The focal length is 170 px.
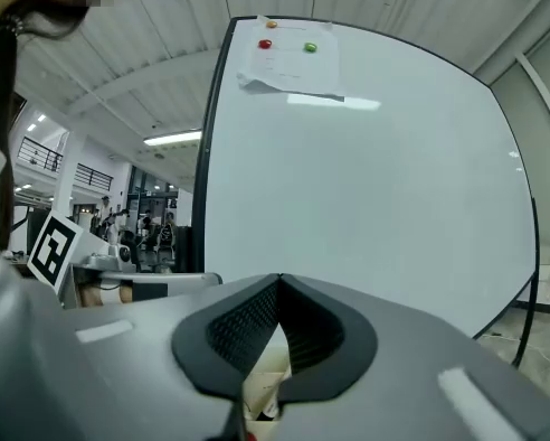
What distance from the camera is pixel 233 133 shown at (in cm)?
22.9

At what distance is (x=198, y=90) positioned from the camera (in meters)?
1.654

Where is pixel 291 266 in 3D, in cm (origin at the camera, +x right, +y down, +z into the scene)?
(2.0, 6.0, 21.6)

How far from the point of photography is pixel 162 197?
169.87 inches

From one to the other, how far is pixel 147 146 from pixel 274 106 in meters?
3.790

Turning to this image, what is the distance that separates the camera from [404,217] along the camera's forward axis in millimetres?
222

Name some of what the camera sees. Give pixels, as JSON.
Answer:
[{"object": "holder", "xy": [261, 386]}]

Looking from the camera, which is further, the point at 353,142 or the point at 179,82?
the point at 179,82

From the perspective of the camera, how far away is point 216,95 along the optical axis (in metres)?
0.235

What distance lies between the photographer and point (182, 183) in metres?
4.353

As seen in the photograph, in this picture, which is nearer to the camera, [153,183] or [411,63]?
[411,63]

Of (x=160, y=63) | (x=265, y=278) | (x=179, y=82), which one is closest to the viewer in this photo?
(x=265, y=278)

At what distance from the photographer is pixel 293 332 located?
9.8 cm

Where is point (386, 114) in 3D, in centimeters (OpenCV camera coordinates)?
(20.3, -18.9, 23.5)

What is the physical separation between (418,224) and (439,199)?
0.077 meters

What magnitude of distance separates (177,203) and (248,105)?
5.198 metres

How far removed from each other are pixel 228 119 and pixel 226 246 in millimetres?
191

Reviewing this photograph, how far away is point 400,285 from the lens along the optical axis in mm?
215
